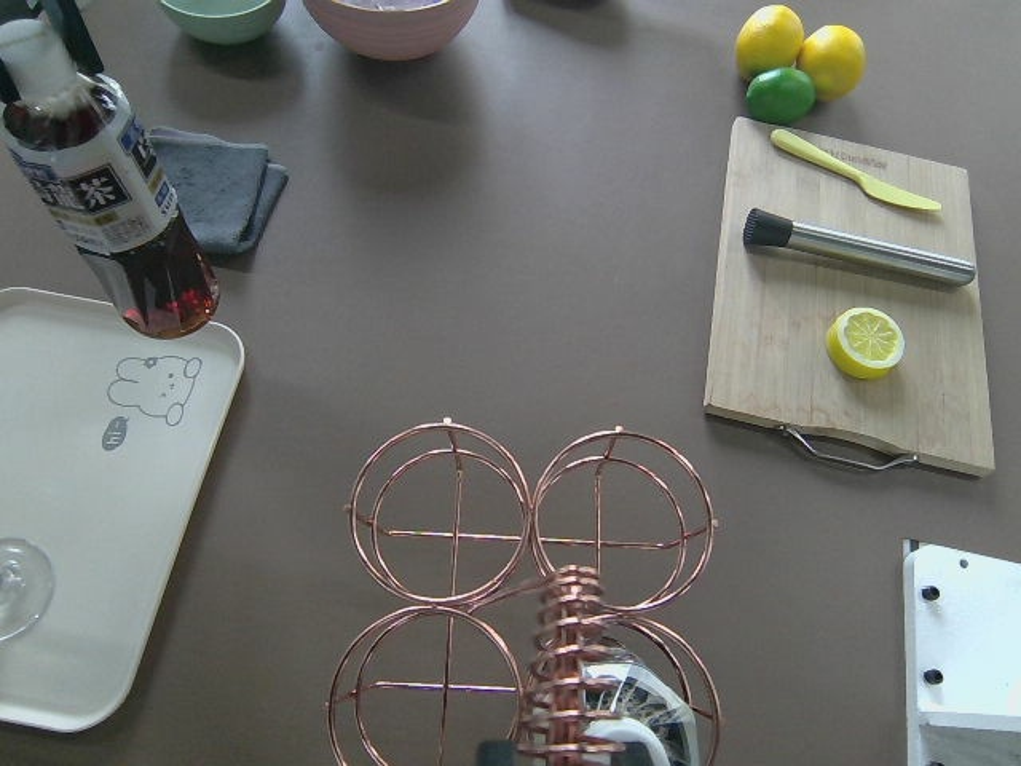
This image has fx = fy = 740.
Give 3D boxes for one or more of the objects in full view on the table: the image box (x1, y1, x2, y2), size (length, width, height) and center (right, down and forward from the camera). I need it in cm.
- yellow lemon: [826, 306, 905, 380], [5.8, 5.7, 3.8], [29.4, -2.7, 62.8] cm
- wooden cutting board: [704, 118, 994, 476], [32.9, 24.2, 1.7], [30.5, -9.2, 67.2] cm

